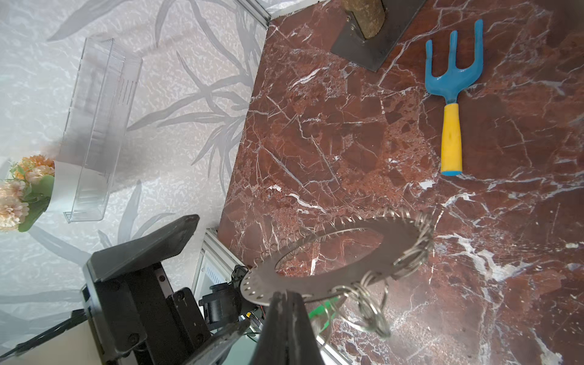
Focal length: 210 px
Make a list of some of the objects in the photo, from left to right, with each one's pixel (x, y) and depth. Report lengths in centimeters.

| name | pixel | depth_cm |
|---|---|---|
| white flower pot | [67, 175] | 40.2 |
| blue and yellow garden fork | [448, 85] | 32.5 |

